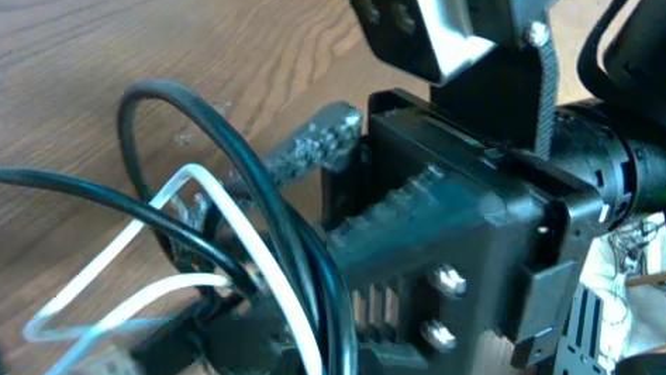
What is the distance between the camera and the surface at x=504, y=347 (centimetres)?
The camera is 47.5 centimeters from the surface at x=504, y=347.

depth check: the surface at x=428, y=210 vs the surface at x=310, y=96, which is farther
That's the surface at x=310, y=96.

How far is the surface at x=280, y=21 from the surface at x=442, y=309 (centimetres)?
Best guess: 54.8 centimeters.

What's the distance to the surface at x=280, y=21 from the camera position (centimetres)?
Close to 60.4 centimeters.

